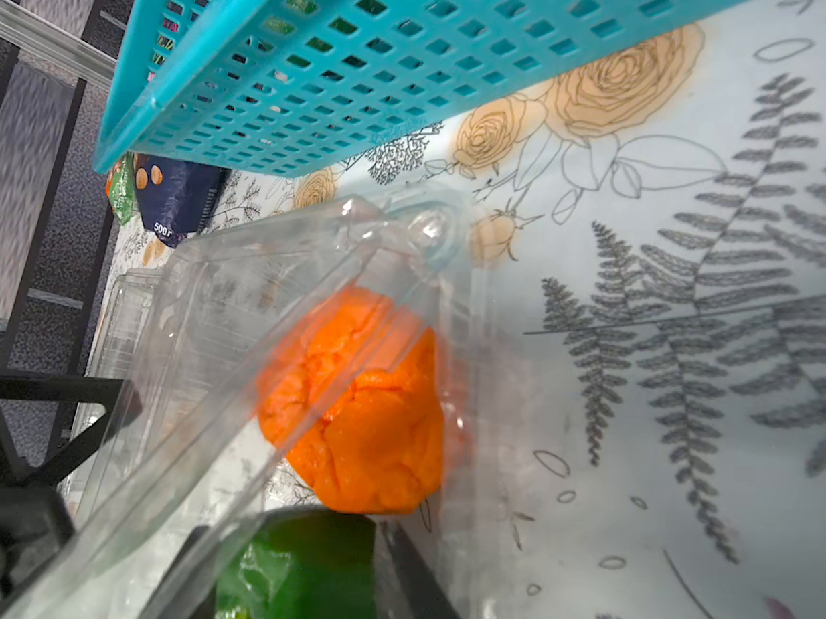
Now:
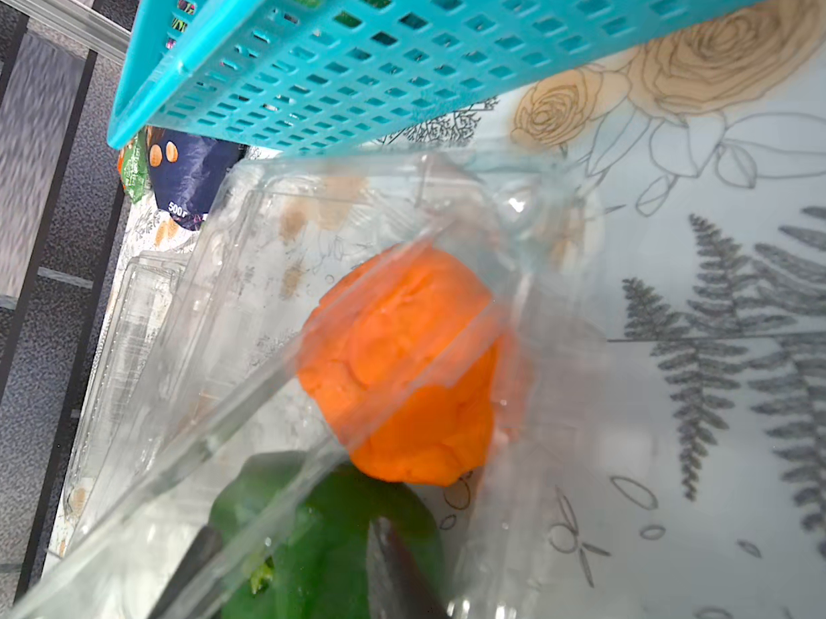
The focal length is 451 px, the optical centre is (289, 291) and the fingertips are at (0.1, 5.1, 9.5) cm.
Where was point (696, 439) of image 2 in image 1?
[598, 413]
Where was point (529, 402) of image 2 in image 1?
[466, 394]
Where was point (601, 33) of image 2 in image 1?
[515, 69]
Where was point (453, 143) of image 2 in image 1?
[407, 164]
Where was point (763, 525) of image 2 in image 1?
[648, 482]
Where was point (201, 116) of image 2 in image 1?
[178, 143]
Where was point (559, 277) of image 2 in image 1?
[491, 281]
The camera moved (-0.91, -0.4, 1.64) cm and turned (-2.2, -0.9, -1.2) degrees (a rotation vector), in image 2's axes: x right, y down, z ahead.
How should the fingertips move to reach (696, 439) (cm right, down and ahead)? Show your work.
Match in image 1: (598, 413)
Lens distortion: small
Corrected for the turn = (598, 413) rotated by (2.2, 0.9, 1.2) degrees = (603, 402)
Shift in x = 603 − 696 = -93 px
Pixels from centre = 603 − 289 = 314 px
Depth = (focal length × move right − pixels from centre × move ahead) / shift = (451 × (-0.91) − 314 × 1.64) / (-93) = (-410.41 − 514.96) / (-93) = -925.37 / (-93) = 10.0 cm
Right of the camera ≈ 9.0 cm
Down from the camera ≈ 3.0 cm
From the fingertips = (right, down, depth) − fingertips = (9.0, 3.0, 10.0) − (0.1, 5.1, 9.5) = (8.9, -2.1, 0.5) cm
Between the fingers? no
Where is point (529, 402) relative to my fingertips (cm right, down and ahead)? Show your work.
Match in image 1: (466, 394)
Lens distortion: small
Corrected for the turn = (466, 394) rotated by (2.2, 0.9, 1.2) degrees = (471, 380)
Shift in x = 471 − 529 = -58 px
Pixels from centre = 471 − 289 = 182 px
Depth = (focal length × move right − pixels from centre × move ahead) / shift = (451 × (-0.91) − 182 × 1.64) / (-58) = (-410.41 − 298.48) / (-58) = -708.89 / (-58) = 12.2 cm
Right of the camera ≈ 6.5 cm
Down from the camera ≈ 2.8 cm
From the fingertips = (right, down, depth) − fingertips = (6.5, 2.8, 12.2) − (0.1, 5.1, 9.5) = (6.4, -2.3, 2.7) cm
Between the fingers? no
